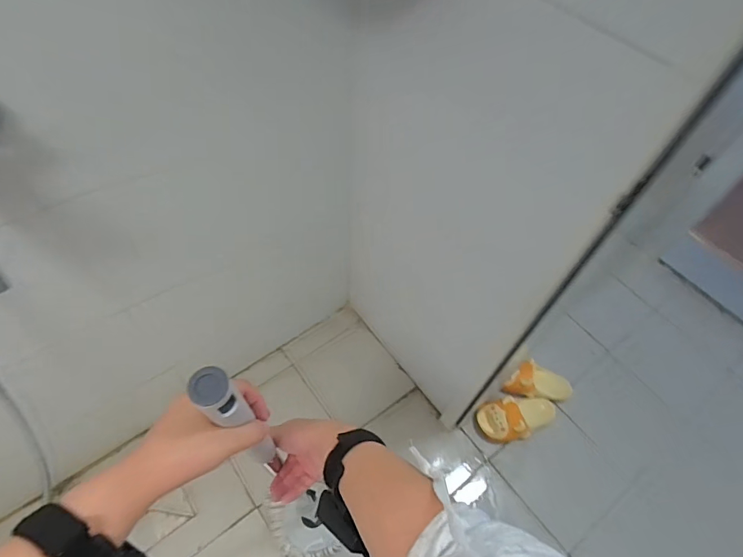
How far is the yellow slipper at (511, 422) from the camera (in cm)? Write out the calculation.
Opposite edges: (479, 429), (554, 404)
True size across the line of sight ≈ 23.8 cm
Apparent size = √((554 - 479)² + (429 - 404)²) = 79 px
Focal length ≈ 440 px
Distance from the camera = focal length · true size / apparent size = 440 · 23.8 / 79 = 132.6 cm
